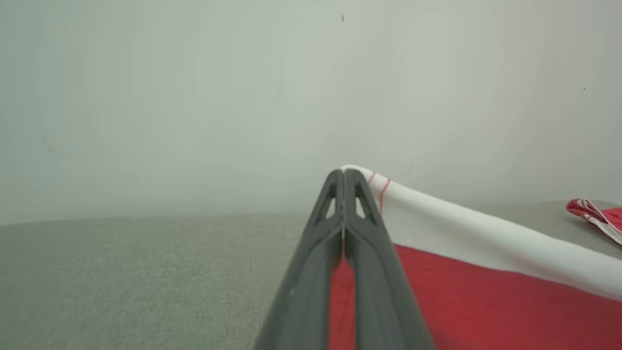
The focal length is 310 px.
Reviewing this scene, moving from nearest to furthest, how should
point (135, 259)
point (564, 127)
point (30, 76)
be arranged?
point (135, 259) < point (30, 76) < point (564, 127)

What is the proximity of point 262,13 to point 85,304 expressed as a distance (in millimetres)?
370

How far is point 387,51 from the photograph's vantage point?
18.27 inches

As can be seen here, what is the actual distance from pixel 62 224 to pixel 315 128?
334 mm

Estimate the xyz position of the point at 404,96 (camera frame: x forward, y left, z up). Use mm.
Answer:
(505, -159, 134)

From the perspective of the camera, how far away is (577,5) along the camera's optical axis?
498 millimetres

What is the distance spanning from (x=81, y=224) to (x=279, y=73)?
0.298 metres

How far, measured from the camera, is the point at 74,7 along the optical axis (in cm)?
36.2

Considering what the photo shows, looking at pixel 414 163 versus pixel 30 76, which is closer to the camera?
pixel 30 76

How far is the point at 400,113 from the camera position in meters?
0.516

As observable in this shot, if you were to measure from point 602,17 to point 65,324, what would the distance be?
0.905 meters

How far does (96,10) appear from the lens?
36.9 centimetres

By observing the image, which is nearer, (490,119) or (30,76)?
(30,76)

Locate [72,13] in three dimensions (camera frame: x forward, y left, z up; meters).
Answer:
(0.365, 0.290, 0.196)

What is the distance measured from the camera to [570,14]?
1.653ft

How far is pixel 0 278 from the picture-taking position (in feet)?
0.838

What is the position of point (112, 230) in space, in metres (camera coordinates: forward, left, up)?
(0.327, 0.201, -0.056)

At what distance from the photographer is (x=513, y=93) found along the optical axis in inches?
21.62

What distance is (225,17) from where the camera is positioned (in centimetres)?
40.0

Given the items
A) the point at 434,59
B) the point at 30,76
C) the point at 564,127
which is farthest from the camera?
the point at 564,127

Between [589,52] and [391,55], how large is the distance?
1.484ft

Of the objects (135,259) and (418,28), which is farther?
(418,28)

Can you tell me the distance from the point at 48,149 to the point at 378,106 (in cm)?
47.9
